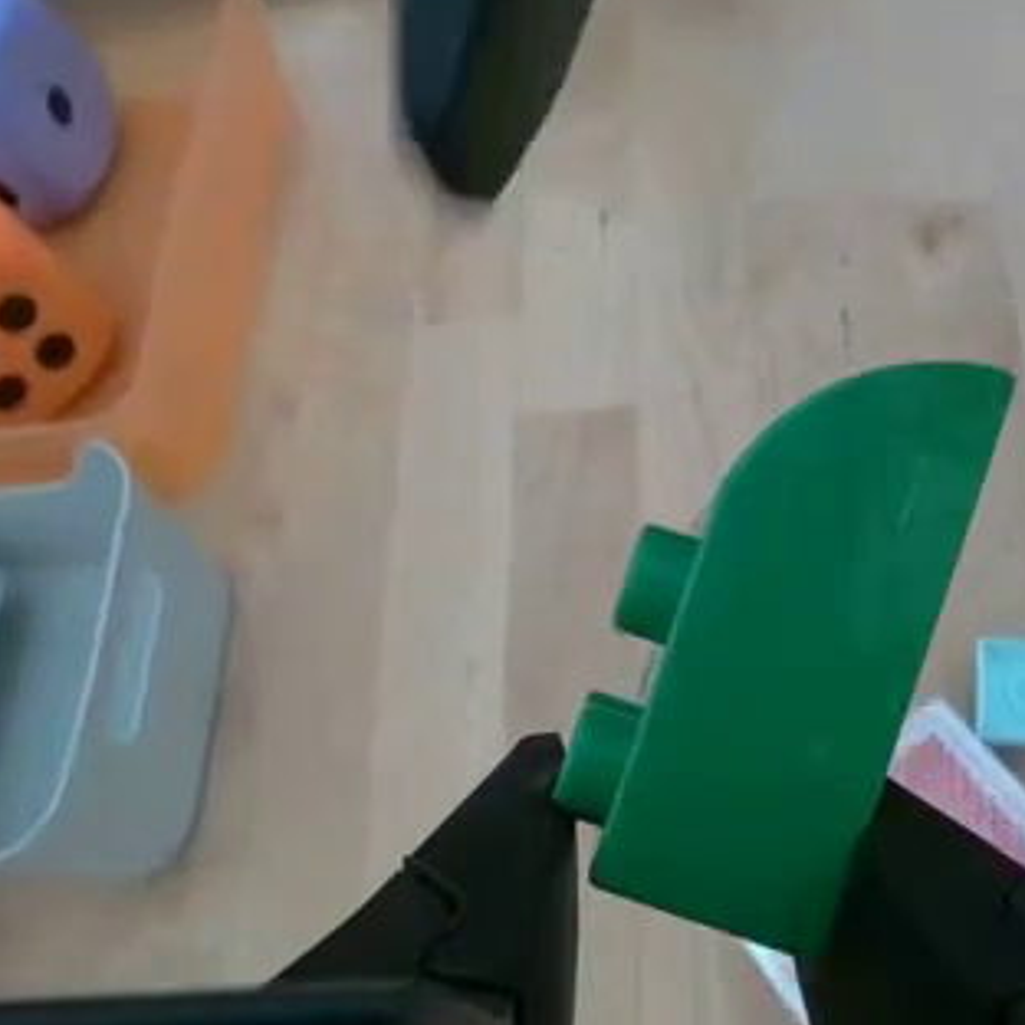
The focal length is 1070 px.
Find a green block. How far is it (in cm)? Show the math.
Position in the image: (721, 776)
Edge pixels: (677, 911), (855, 378)
Span in pixels = sqrt((855 - 677)^2 + (911 - 378)^2) = 562 px
Real span: about 4.3 cm
Depth = focal length * real span / span in pixels = 1070 * 4.3 / 562 = 8.2 cm
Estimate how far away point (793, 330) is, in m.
0.401
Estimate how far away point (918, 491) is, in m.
0.080
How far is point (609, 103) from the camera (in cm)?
46.8
